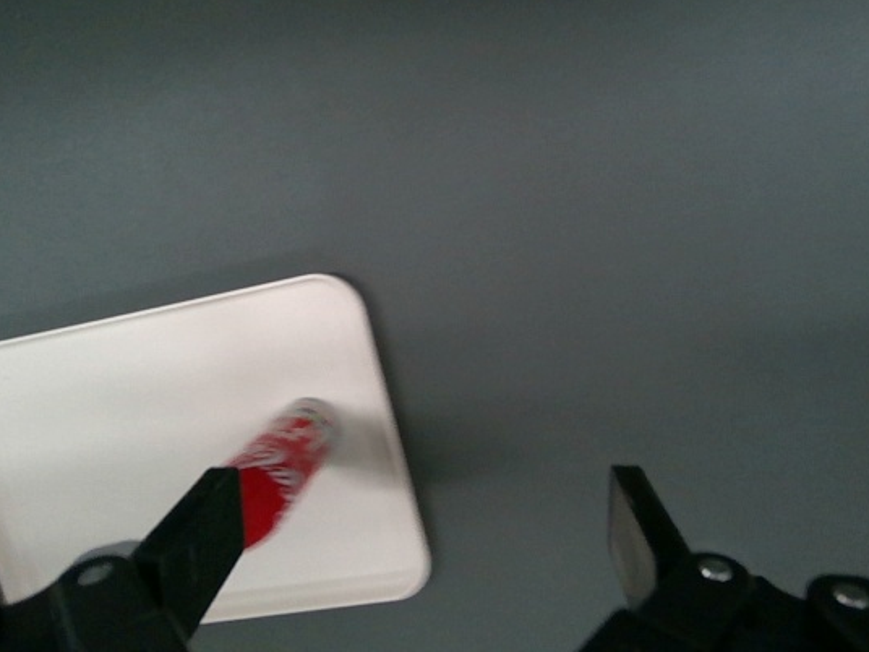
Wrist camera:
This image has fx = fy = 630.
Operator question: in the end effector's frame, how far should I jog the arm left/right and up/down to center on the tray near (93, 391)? 0.286 m to the left and 0.094 m down.
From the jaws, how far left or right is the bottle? 0.102 m to the left.
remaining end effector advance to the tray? Approx. 0.333 m.
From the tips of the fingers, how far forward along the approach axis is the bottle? Approx. 0.221 m.
